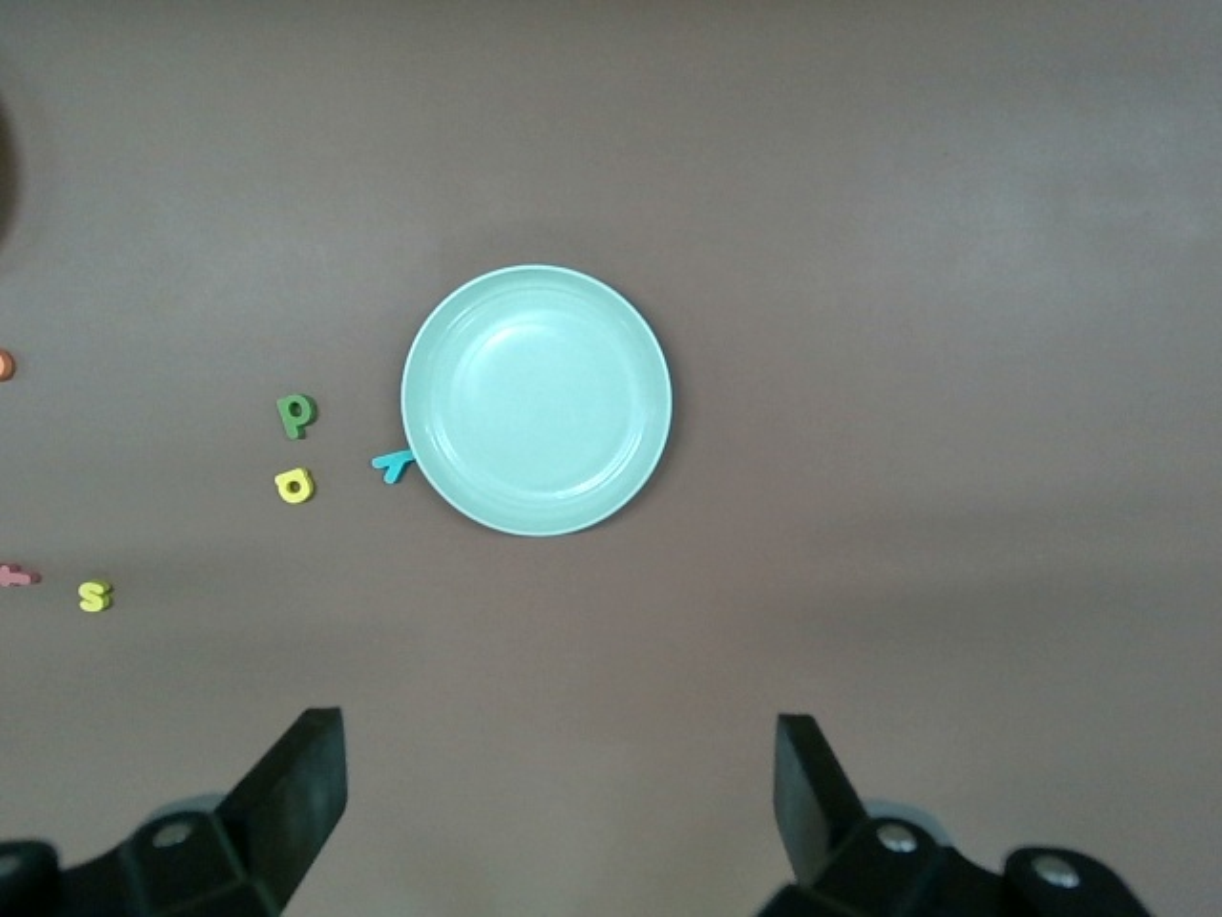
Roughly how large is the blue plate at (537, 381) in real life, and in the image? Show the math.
Actual size ≈ 19.8 cm
Edges: (401, 401), (671, 401)
Size in the image = 671 - 401 = 270 px
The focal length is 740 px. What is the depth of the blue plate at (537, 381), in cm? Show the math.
Distance = focal length * actual size / size in the image = 740 * 19.8 / 270 = 54.3 cm
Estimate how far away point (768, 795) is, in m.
0.61
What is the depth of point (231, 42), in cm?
53.0
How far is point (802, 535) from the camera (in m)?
0.57
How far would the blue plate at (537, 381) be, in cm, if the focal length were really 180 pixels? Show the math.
Distance = focal length * actual size / size in the image = 180 * 19.8 / 270 = 13.2 cm
